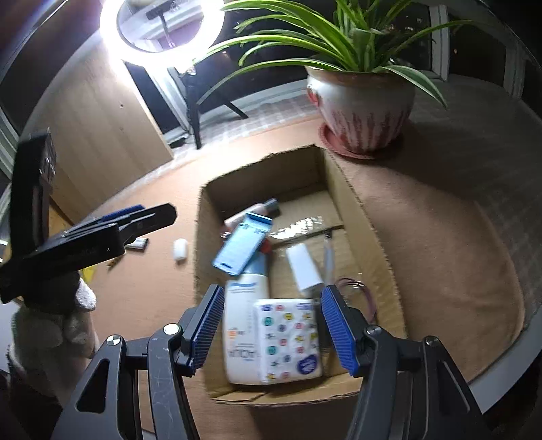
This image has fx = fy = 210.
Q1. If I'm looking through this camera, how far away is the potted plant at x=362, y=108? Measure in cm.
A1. 20 cm

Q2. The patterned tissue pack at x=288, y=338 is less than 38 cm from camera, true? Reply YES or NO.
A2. YES

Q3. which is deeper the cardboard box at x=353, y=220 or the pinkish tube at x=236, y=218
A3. the pinkish tube

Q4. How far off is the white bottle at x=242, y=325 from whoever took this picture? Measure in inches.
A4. 7 in

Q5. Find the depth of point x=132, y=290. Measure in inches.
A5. 12 in

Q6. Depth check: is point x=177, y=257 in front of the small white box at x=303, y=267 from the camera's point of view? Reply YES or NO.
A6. NO

